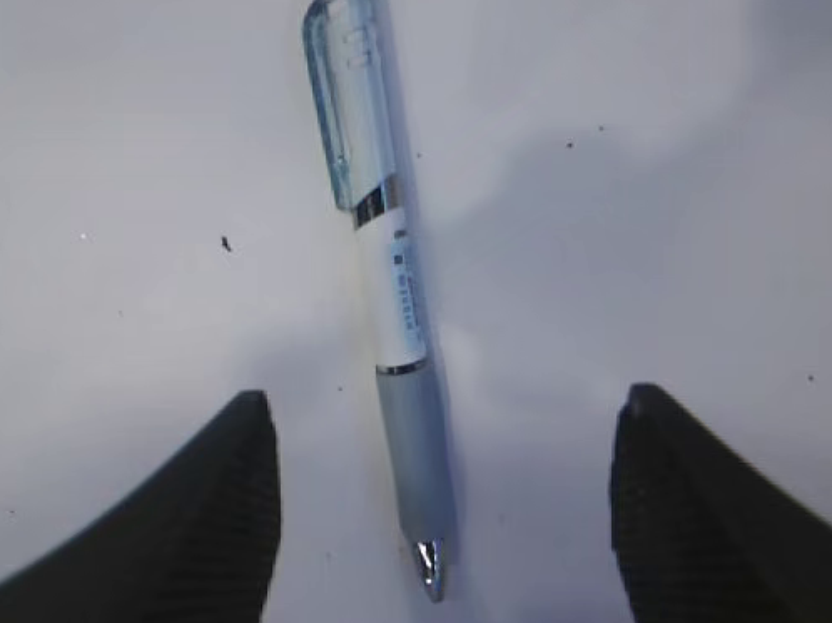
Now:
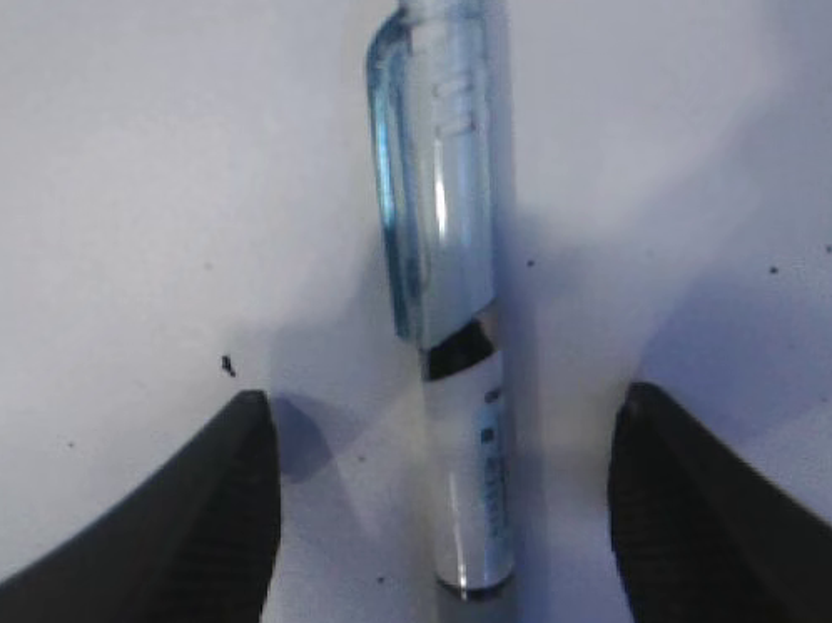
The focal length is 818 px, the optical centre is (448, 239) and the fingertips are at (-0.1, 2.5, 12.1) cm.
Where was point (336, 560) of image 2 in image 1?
[307, 375]
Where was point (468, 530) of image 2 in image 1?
[391, 325]
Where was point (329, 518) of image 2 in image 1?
[302, 344]
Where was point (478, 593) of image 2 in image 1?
[403, 368]
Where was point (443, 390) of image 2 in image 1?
[366, 233]
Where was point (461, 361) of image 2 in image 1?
[376, 211]
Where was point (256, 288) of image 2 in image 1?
[235, 186]
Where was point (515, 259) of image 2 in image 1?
[408, 151]
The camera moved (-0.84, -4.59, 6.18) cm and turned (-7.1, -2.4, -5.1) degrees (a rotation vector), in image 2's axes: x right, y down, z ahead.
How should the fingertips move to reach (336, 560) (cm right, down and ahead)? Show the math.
Same point in image 1: (307, 375)
Lens distortion: small
Corrected for the turn = (307, 375) rotated by (7.1, 2.4, 5.1) degrees = (337, 261)
Parallax in y = 261 - 560 = -299 px
Pixels from centre = 261 - 239 = 22 px
Depth = (focal length * move down - pixels from centre * move ahead) / parallax = (818 * (-4.59) - 22 * 6.18) / (-299) = (-3754.62 - 135.96) / (-299) = -3890.58 / (-299) = 13.0 cm
Right of the camera = (x - centre x) * depth / focal length = (336 - 448) * 13.0 / 818 = -1.8 cm
Down from the camera = (y - centre y) * depth / focal length = (560 - 239) * 13.0 / 818 = 5.1 cm
Offset = (right, down, depth) - fingertips = (-1.8, 5.1, 13.0) - (-0.1, 2.5, 12.1) = (-1.7, 2.6, 0.9) cm
Between the fingers? no
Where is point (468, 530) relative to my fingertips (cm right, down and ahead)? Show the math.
Same point in image 1: (391, 325)
Lens distortion: small
Corrected for the turn = (391, 325) rotated by (7.1, 2.4, 5.1) degrees = (423, 220)
Parallax in y = 220 - 530 = -310 px
Pixels from centre = 220 - 239 = -19 px
Depth = (focal length * move down - pixels from centre * move ahead) / parallax = (818 * (-4.59) - (-19) * 6.18) / (-310) = (-3754.62 - (-117.42)) / (-310) = -3637.2 / (-310) = 11.7 cm
Right of the camera = (x - centre x) * depth / focal length = (468 - 448) * 11.7 / 818 = 0.3 cm
Down from the camera = (y - centre y) * depth / focal length = (530 - 239) * 11.7 / 818 = 4.2 cm
Offset = (right, down, depth) - fingertips = (0.3, 4.2, 11.7) - (-0.1, 2.5, 12.1) = (0.4, 1.7, -0.4) cm
Between the fingers? maybe
